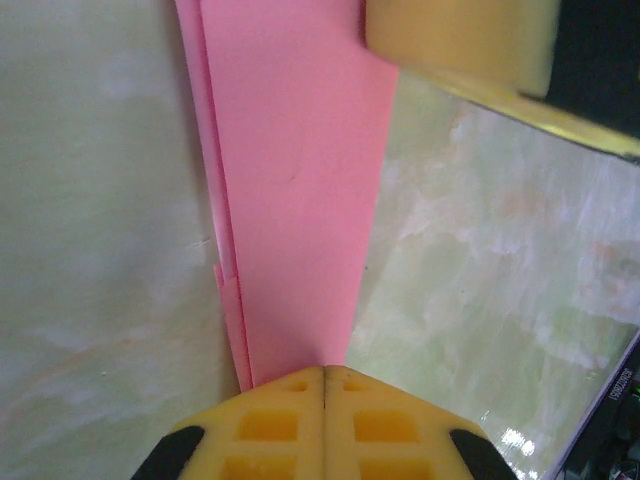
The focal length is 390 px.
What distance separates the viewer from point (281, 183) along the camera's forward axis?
0.249 ft

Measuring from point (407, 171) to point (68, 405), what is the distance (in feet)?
0.287

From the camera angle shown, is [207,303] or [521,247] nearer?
[207,303]

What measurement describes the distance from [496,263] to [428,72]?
92mm

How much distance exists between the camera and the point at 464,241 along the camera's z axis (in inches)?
5.06

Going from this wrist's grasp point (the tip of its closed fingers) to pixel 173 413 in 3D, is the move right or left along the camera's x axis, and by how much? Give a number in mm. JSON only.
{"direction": "left", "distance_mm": 28}

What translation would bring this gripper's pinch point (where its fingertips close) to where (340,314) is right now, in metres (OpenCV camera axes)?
(0.004, -0.012, 0.000)

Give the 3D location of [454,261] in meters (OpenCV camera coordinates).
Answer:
(0.043, 0.007, 0.126)

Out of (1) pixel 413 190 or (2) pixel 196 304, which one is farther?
(1) pixel 413 190

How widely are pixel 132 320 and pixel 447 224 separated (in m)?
0.091

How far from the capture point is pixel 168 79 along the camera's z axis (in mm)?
62

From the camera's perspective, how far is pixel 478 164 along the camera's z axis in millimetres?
126

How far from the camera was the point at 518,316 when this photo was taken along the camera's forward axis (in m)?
0.169

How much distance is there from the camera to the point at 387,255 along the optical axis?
104 mm

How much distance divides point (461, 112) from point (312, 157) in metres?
0.059

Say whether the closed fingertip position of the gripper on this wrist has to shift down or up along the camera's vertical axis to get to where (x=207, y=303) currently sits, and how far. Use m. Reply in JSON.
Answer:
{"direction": "up", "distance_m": 0.018}

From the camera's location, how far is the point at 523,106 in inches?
2.74

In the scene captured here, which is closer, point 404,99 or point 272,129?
point 272,129

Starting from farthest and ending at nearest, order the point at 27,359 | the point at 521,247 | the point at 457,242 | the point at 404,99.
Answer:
the point at 521,247 > the point at 457,242 > the point at 404,99 > the point at 27,359

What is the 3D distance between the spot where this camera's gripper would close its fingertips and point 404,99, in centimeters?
6.8

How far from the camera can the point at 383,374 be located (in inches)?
4.44

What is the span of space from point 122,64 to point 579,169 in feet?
0.658

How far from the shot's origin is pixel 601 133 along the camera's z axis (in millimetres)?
65

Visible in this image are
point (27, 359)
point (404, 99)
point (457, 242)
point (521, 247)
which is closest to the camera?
point (27, 359)

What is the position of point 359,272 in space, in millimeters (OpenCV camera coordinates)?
(10, 8, 98)

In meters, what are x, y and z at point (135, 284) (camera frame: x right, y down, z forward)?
(-0.030, 0.007, 0.064)

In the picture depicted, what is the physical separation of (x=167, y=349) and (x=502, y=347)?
142 millimetres
